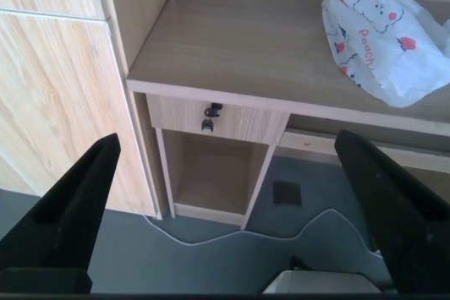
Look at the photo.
If a crop mistakenly cut the bag at (398,54) out of the photo, which half was removed, right or left? Right.
Which vertical edge of the frame is the closest one to the bag at (398,54), right or left? Right.
